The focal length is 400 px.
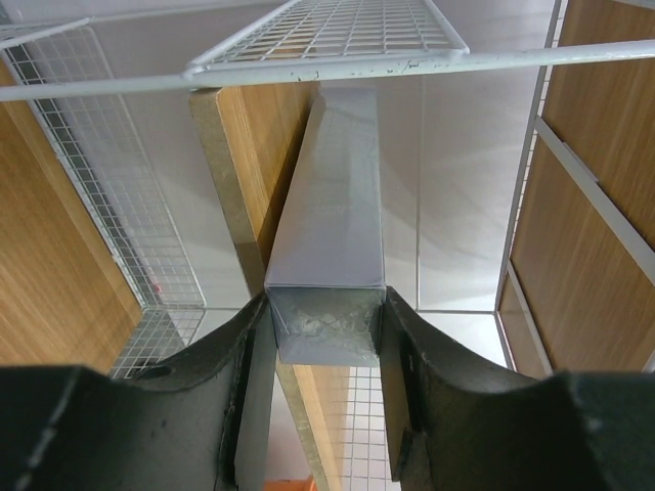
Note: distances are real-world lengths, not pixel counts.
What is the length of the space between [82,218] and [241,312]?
0.319 meters

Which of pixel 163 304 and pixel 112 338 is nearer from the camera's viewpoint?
pixel 112 338

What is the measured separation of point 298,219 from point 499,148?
0.869 ft

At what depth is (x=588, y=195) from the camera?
23.3cm

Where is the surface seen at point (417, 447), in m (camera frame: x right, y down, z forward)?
(0.019, 0.046, 0.092)

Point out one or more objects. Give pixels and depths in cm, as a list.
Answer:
- silver-grey toothpaste box (333, 235): 14.2 cm

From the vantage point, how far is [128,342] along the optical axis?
437mm

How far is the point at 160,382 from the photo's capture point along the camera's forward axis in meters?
0.071

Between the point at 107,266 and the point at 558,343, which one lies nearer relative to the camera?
the point at 558,343

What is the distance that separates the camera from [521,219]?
35.5 centimetres

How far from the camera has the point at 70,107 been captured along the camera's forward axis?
0.355m

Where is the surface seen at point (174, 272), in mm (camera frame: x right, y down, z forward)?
(-194, 31, 489)

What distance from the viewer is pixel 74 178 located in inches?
14.35

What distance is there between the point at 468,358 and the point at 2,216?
0.344 m

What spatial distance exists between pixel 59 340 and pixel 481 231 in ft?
1.315

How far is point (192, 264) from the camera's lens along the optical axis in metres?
0.479

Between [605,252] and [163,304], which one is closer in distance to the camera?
[605,252]

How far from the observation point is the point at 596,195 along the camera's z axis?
22.5 centimetres
